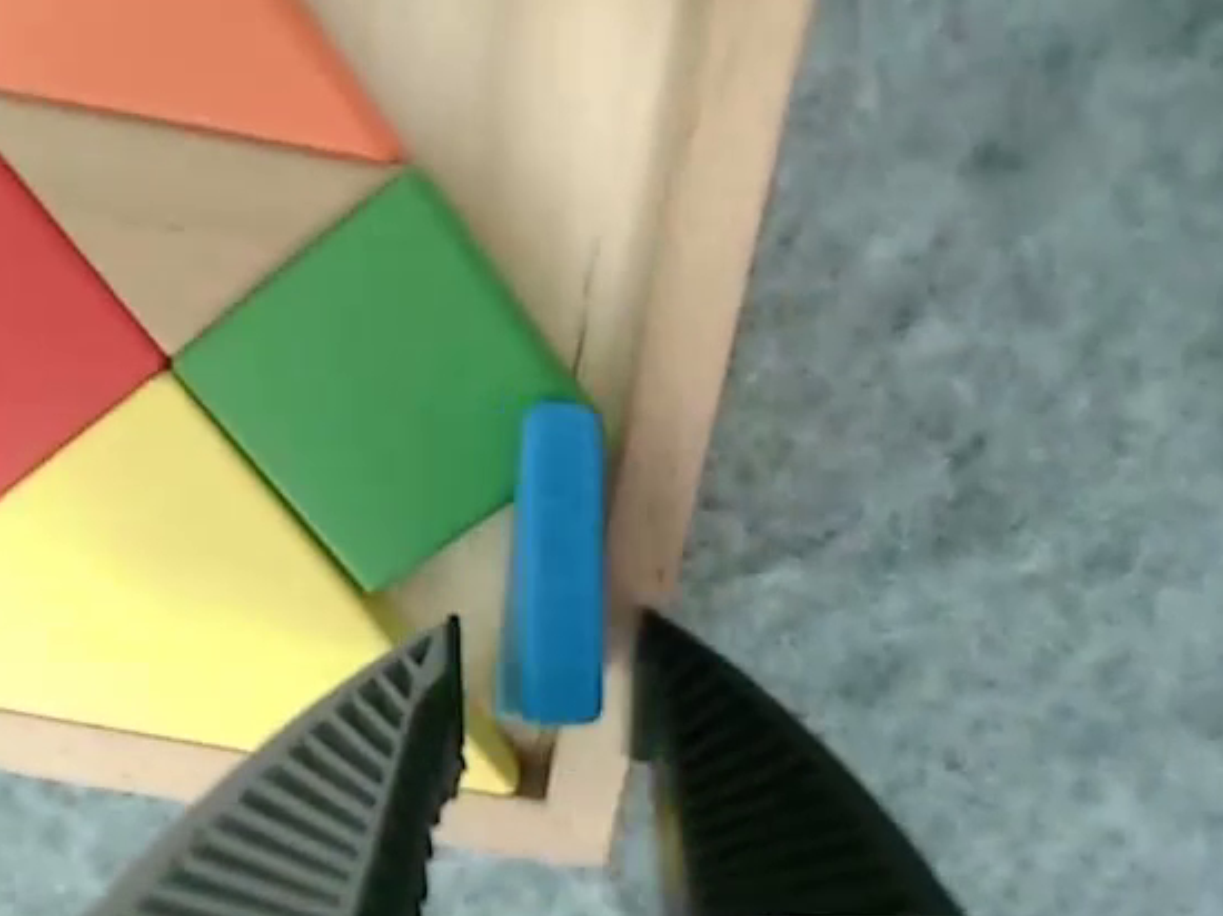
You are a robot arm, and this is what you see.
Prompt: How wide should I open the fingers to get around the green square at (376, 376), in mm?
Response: About 34 millimeters, judging by the image.

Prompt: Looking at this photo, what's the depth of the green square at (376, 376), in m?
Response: Depth: 0.109 meters.

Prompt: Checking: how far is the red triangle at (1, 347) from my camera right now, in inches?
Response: Close to 4.3 inches.

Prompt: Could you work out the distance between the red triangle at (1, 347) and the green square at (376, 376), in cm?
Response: Close to 4.1 centimeters.

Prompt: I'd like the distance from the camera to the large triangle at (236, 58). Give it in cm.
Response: Depth: 9.9 centimeters.

